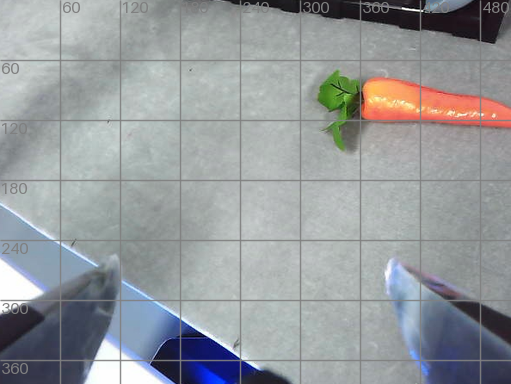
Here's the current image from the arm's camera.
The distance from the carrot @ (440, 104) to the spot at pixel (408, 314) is 284 mm.
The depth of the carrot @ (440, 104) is 349 mm.
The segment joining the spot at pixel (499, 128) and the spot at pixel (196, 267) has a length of 309 mm.
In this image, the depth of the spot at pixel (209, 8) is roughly 526 mm.
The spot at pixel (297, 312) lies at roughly 337 mm from the camera.
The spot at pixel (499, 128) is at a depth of 353 mm.
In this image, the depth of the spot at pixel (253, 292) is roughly 355 mm.
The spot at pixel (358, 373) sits 306 mm from the camera.
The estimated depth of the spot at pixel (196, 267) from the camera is 380 mm.
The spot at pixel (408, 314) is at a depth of 118 mm.
